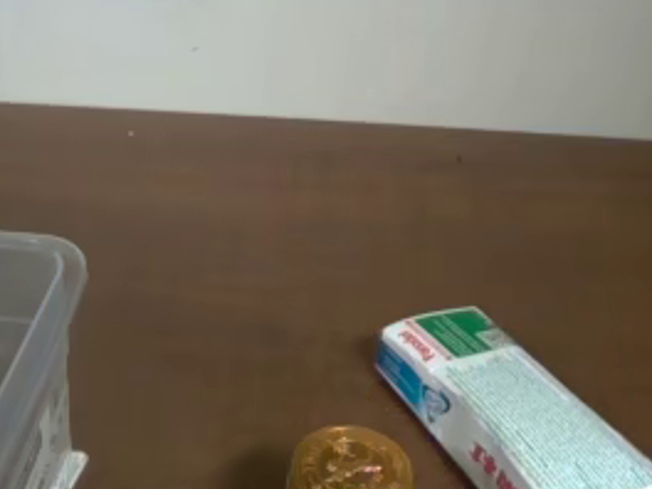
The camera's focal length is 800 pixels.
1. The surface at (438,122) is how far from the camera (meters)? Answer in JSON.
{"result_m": 0.63}
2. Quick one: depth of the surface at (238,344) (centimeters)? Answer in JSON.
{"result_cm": 39}
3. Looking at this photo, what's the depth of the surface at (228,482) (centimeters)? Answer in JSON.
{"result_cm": 31}
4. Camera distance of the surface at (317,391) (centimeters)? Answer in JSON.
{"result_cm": 36}
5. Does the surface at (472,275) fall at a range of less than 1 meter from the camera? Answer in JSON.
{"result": true}
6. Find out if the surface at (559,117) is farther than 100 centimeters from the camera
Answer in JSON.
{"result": false}
